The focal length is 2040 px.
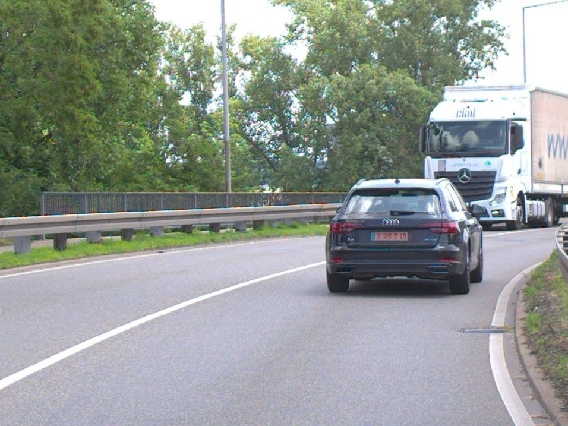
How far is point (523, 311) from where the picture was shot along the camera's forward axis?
2289cm

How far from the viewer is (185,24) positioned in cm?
4740

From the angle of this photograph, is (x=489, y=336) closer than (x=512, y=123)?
Yes

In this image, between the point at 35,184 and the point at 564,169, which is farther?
the point at 564,169

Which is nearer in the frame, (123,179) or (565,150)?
(123,179)

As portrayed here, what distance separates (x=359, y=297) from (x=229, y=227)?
66.6 feet

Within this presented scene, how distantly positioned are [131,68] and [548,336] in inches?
1149

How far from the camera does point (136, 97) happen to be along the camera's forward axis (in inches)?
1831

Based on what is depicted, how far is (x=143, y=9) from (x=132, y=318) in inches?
1015

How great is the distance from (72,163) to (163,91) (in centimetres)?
312

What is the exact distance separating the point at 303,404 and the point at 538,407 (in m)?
1.57

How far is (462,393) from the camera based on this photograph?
1456 cm

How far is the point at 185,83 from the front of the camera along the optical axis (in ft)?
180

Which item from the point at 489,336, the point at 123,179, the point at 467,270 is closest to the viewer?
the point at 489,336

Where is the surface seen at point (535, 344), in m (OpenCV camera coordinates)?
(2.26, 1.18, 18.37)

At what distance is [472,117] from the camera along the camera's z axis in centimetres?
5704

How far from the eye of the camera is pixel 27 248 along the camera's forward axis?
34178 mm

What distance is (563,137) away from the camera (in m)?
59.8

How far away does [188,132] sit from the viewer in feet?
187

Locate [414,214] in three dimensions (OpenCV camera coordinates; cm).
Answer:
(155, 2, 2418)

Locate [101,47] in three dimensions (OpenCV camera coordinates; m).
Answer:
(-3.68, -3.32, 41.08)

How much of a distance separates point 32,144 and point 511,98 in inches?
580

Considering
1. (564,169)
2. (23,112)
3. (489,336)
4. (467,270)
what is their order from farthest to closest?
(564,169) → (23,112) → (467,270) → (489,336)
